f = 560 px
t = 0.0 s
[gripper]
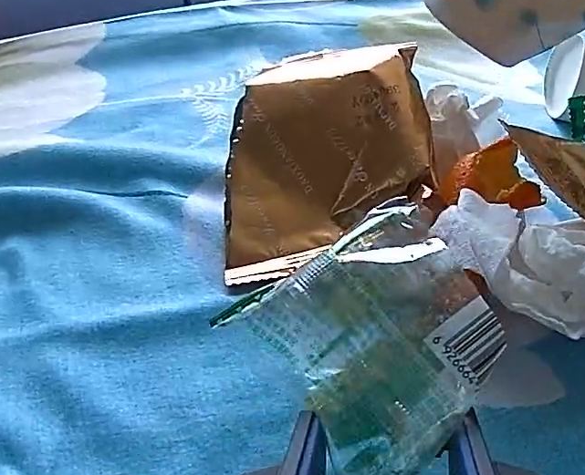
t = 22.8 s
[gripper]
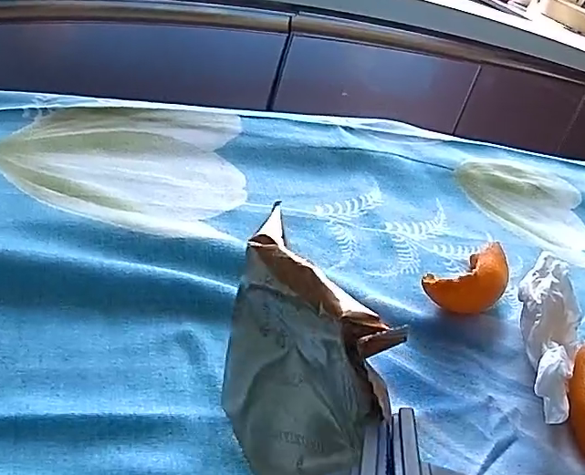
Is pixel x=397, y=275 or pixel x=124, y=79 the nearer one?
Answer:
pixel x=397, y=275
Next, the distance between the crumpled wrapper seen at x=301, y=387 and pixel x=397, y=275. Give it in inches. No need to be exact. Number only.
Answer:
7
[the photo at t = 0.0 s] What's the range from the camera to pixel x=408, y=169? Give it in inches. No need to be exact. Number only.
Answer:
7
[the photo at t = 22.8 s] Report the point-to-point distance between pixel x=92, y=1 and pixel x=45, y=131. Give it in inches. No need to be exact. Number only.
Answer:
10
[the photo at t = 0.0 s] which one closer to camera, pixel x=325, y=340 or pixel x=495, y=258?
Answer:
pixel x=325, y=340
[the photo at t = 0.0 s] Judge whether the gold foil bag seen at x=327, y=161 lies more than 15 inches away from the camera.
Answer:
Nope.
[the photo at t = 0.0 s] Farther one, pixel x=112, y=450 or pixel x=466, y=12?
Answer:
pixel x=466, y=12
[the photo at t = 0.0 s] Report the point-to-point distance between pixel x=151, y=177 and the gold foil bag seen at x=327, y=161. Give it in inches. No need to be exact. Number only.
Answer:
3
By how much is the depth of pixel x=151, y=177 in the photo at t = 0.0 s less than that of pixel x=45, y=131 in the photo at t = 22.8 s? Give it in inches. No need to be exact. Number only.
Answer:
4
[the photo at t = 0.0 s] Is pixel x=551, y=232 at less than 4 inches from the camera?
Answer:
Nope.
